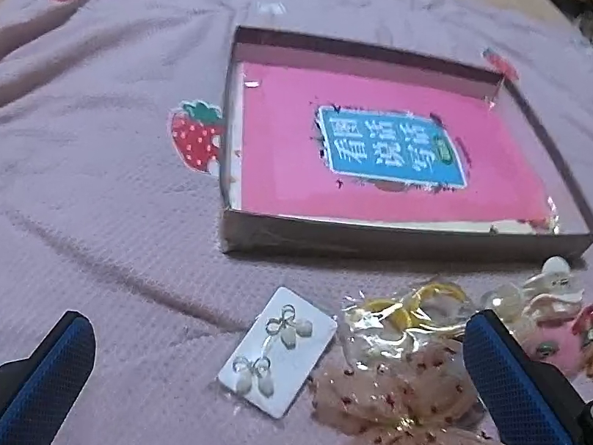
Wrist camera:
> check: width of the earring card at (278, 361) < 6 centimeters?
Yes.
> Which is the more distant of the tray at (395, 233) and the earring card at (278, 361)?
The tray sits farther back.
